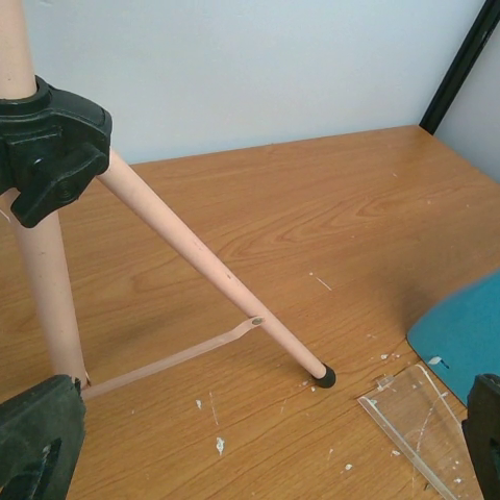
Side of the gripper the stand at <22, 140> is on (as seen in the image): left
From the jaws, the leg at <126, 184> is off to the left as seen in the photo.
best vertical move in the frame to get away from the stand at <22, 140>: down
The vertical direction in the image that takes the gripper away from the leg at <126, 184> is down.
